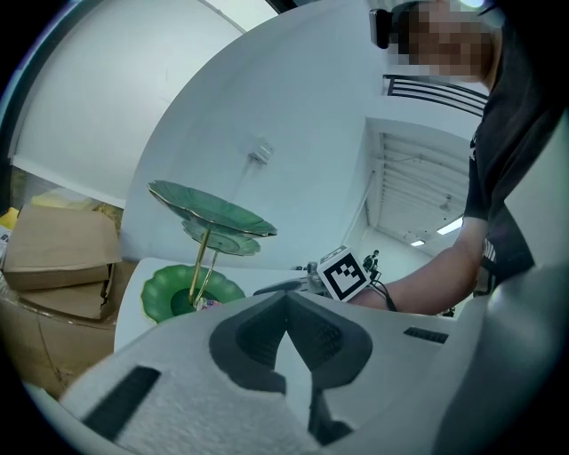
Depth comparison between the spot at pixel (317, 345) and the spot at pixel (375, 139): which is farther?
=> spot at pixel (375, 139)
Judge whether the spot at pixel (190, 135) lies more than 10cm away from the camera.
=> Yes.
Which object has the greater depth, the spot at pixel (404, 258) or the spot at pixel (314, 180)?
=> spot at pixel (404, 258)
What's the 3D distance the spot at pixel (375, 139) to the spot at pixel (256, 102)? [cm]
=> 166
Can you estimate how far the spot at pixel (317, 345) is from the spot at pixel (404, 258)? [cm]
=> 608
